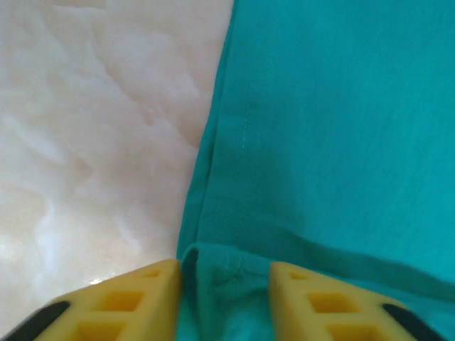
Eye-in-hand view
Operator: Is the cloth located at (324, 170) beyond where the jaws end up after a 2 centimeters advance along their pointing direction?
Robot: yep
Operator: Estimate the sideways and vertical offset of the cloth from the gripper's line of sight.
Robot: right by 4.2 centimeters, up by 2.1 centimeters
